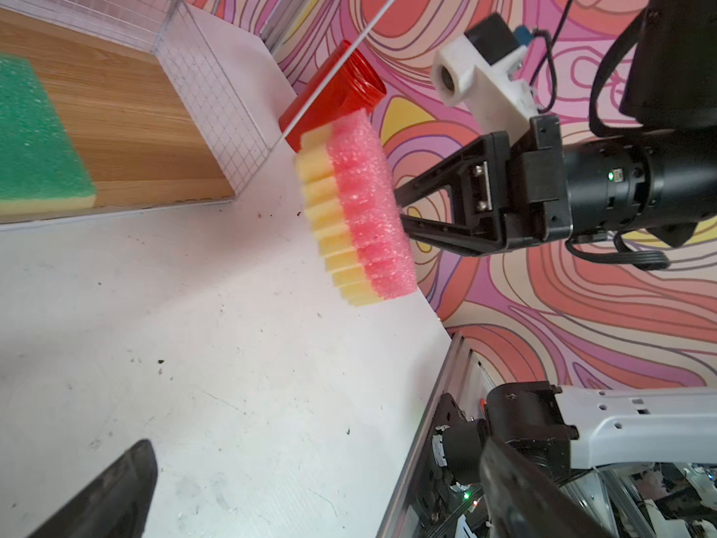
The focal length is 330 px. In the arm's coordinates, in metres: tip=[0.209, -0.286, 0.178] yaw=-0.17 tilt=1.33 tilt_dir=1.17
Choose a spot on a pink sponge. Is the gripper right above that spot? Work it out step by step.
Pink sponge: at (352, 211)
Going straight down, the gripper lands at: (113, 532)
Error right in the picture ≈ 0.014 m
Error up in the picture ≈ 0.112 m
Picture right, in the arm's axes = (cos(yaw), sin(yaw)) = (cos(-0.17), sin(-0.17)) = (0.986, -0.169)
Picture up, in the arm's axes = (-sin(yaw), cos(yaw)) = (0.169, 0.986)
Move = error right × picture right + error up × picture up = 0.014 × (0.986, -0.169) + 0.112 × (0.169, 0.986) = (0.033, 0.108) m
Target = tip + move = (0.209, -0.286) + (0.033, 0.108) = (0.242, -0.178) m
Length of the move = √(0.033² + 0.108²) = 0.113 m
Lined up (within 0.02 m)? 0.113 ≥ 0.02, so no
